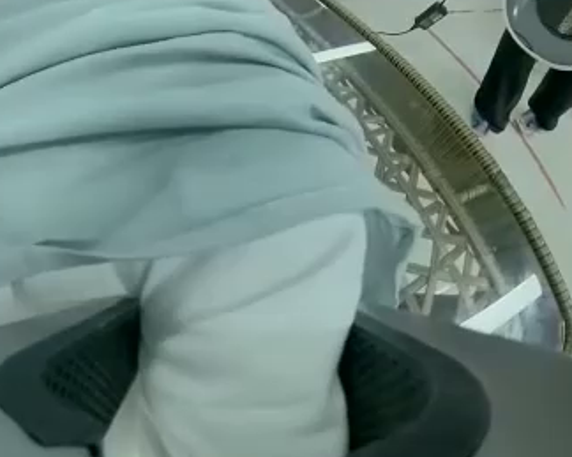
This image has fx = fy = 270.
camera proximity the point at (447, 60) vs the point at (325, 57) = The point at (325, 57)
distance between the point at (451, 67) and the point at (325, 57) = 1306 millimetres
est. distance the point at (348, 99) to the point at (341, 50) = 77 millimetres
farther from viewpoint the point at (341, 50) vs the point at (451, 67) = The point at (451, 67)
